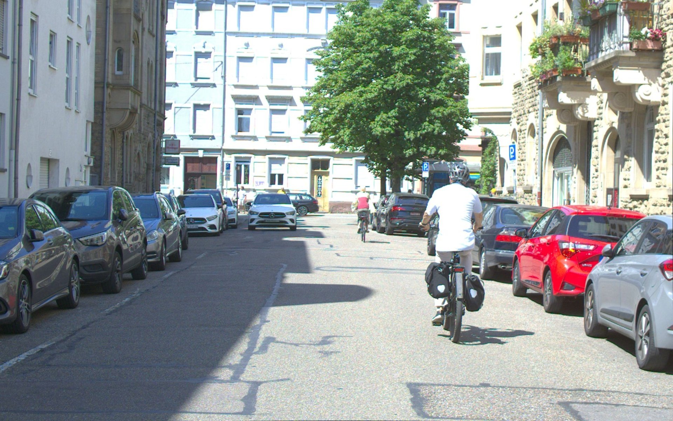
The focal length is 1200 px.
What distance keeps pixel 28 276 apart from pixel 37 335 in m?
0.75

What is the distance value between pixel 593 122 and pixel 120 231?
60.0 feet

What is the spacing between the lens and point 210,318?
14.4 meters

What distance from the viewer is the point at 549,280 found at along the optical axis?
16999mm

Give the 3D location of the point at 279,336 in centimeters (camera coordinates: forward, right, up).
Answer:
(1266, -57, -136)

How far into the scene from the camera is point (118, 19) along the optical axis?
4563cm

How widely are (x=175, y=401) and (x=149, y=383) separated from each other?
2.85 feet

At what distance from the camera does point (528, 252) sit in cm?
1864

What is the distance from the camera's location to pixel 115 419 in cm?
797

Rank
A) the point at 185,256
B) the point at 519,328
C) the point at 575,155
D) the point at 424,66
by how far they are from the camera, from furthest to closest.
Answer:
1. the point at 424,66
2. the point at 575,155
3. the point at 185,256
4. the point at 519,328

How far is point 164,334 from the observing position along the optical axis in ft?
41.5

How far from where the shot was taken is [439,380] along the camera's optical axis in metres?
9.99

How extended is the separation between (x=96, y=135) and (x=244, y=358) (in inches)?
1222

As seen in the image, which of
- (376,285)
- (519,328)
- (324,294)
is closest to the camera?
(519,328)

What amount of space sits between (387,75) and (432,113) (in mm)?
2863

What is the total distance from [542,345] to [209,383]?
4448 millimetres

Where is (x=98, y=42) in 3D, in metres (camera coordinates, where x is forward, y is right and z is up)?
(41.15, -8.07, 5.56)

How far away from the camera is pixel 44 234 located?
13.4 metres

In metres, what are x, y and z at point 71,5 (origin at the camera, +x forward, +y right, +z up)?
(36.52, -7.99, 6.06)

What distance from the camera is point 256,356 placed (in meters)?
11.0

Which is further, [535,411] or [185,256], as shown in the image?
[185,256]

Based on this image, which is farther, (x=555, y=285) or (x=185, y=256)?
(x=185, y=256)

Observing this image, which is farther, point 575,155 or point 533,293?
point 575,155
